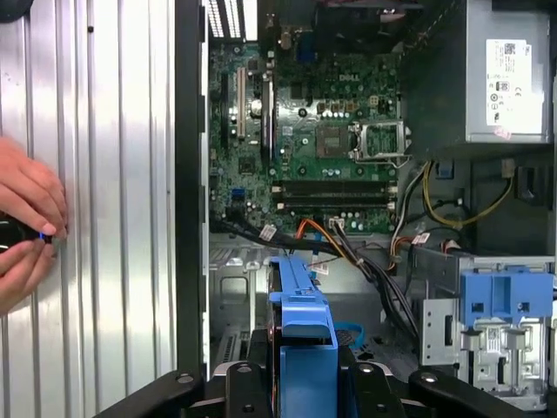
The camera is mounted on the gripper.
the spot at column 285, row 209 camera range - 439 mm
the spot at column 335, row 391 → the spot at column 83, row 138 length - 460 mm
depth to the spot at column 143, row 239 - 458 mm
